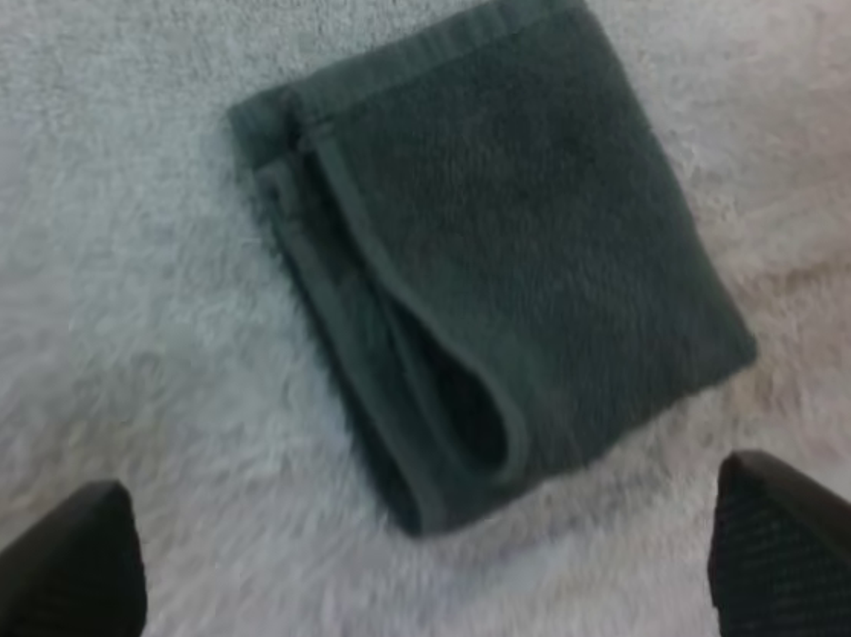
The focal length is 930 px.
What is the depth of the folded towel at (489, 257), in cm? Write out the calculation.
Actual size ≈ 14.8 cm
Opposite edges: (386, 45), (590, 462)
Apparent size = √((590 − 386)² + (462 − 45)²) = 464 px
Depth = focal length × actual size / apparent size = 930 × 14.8 / 464 = 29.7 cm
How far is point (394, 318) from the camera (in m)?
0.275
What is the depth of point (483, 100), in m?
0.304
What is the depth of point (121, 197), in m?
0.251
